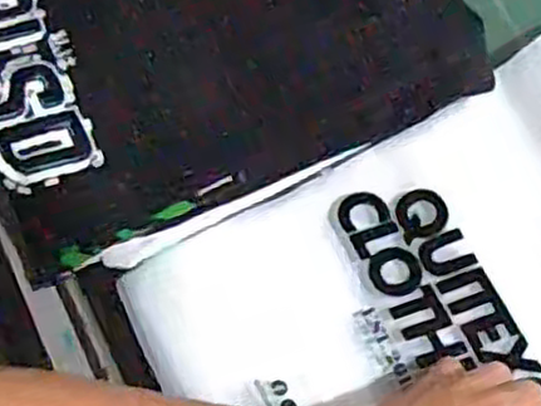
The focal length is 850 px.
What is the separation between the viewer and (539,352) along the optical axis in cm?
51.0

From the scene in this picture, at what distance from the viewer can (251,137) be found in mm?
540

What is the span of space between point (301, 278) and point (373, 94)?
0.126 m

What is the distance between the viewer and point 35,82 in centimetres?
53.3

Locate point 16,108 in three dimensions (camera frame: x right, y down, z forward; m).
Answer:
(-0.152, -0.056, 0.536)

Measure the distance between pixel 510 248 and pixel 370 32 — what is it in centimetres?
16.2

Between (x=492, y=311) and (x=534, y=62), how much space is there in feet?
0.533

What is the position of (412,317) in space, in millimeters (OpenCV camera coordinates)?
(90, 72, 534)

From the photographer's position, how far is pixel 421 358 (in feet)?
1.722

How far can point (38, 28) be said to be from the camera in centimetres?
54.2

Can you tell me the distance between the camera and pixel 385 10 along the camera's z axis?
1.746 ft

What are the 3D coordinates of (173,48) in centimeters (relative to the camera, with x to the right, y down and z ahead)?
(-5.8, -9.4, 53.7)

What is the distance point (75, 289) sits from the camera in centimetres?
55.7

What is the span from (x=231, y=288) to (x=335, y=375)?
0.087m

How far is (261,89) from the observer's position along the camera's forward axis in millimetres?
537

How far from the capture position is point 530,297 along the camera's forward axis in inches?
20.57

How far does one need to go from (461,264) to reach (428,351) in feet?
0.195

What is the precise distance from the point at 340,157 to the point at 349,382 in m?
0.144
